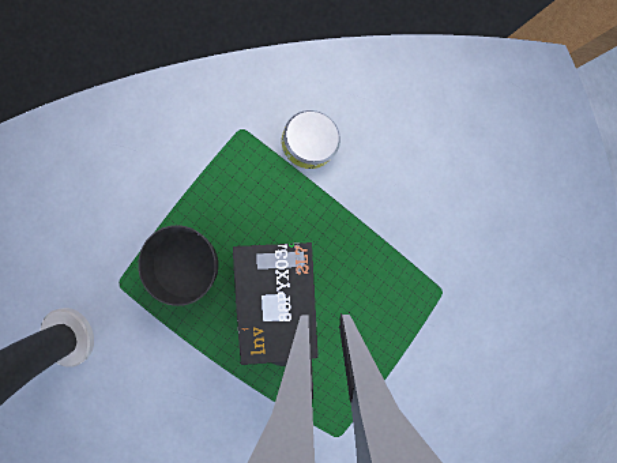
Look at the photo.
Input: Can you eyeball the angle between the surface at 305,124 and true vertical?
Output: 90 deg
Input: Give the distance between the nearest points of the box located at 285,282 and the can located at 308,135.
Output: 12 centimetres
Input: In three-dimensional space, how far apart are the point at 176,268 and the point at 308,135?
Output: 27 centimetres
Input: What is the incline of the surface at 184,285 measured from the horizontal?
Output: 0 deg
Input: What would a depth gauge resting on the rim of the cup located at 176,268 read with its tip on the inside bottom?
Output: 7 centimetres
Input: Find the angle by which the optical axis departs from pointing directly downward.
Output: 12 deg
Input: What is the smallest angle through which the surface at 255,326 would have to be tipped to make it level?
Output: 0 deg
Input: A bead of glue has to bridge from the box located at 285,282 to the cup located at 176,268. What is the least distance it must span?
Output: 2 centimetres
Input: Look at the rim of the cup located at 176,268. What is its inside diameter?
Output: 10 centimetres
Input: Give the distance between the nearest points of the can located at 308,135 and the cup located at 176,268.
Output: 17 centimetres
